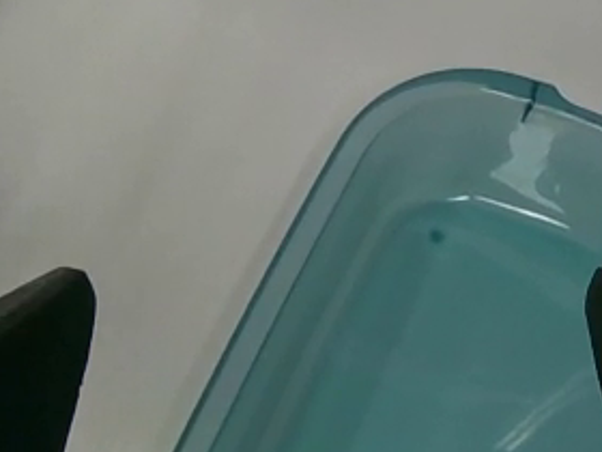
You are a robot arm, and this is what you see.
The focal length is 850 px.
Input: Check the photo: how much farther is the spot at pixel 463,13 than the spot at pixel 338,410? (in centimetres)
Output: 8.5 centimetres
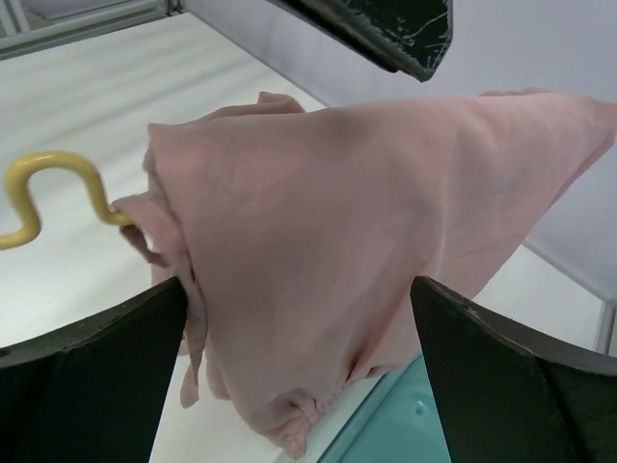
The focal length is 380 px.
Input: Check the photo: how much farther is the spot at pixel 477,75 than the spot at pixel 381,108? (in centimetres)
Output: 40.4 centimetres
